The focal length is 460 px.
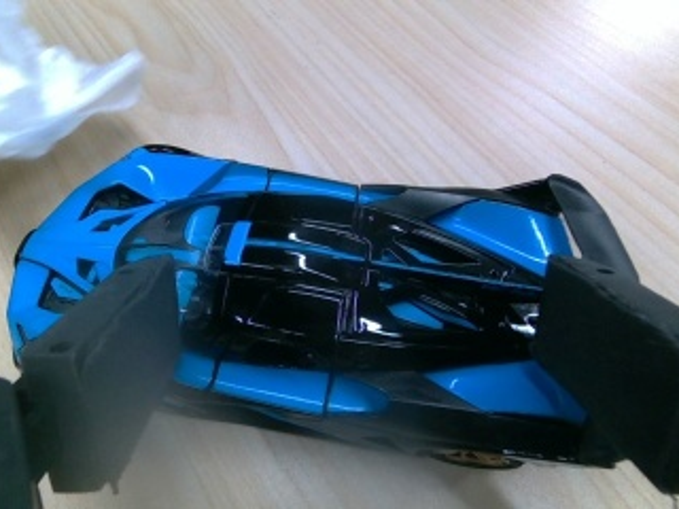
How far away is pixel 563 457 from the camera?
0.271ft

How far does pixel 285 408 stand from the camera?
0.316 feet

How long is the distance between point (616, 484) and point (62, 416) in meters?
0.122

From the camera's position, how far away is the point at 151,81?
0.590 ft

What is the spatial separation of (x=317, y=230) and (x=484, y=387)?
4.9 cm

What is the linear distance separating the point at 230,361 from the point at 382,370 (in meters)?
0.032

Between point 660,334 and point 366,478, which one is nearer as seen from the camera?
point 660,334

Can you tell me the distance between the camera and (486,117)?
179mm

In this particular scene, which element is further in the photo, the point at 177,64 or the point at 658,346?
the point at 177,64

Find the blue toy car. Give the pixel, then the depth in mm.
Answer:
[293,308], 96 mm

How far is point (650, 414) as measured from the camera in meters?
0.067

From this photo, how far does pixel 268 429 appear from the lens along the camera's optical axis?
0.112 meters

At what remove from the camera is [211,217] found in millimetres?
109

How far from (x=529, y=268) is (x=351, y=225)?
4.1 centimetres

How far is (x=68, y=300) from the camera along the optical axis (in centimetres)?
9.7

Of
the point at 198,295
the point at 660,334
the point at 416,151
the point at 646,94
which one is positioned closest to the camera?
the point at 660,334

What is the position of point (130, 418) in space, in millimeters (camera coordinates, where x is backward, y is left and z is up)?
(-67, 31, -24)

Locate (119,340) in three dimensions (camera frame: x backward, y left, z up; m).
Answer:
(-0.063, 0.031, -0.012)
